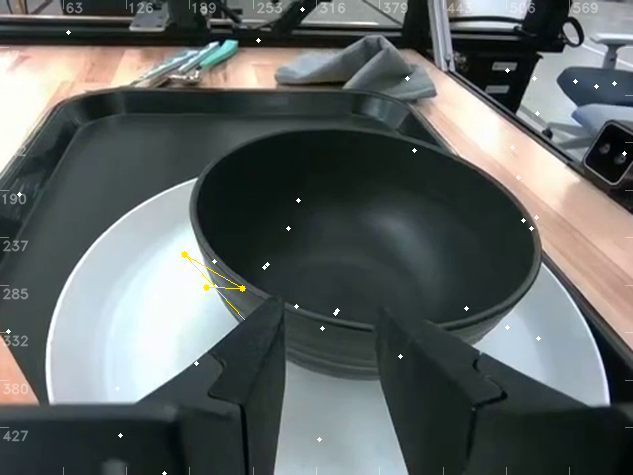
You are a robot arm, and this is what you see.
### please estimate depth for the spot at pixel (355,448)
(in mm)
about 181 millimetres

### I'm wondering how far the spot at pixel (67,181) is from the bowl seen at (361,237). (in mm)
about 249 millimetres

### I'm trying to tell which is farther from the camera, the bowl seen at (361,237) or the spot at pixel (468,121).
the spot at pixel (468,121)

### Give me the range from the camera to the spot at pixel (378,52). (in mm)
about 508 millimetres

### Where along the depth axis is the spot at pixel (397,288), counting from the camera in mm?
about 234 millimetres

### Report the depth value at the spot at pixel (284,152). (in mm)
about 238 millimetres

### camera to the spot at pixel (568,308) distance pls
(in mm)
about 234 millimetres

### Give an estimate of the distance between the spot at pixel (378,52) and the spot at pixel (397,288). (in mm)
about 369 millimetres

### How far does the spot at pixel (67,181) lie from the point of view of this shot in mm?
about 337 millimetres

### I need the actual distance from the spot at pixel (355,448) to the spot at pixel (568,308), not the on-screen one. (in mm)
about 139 millimetres

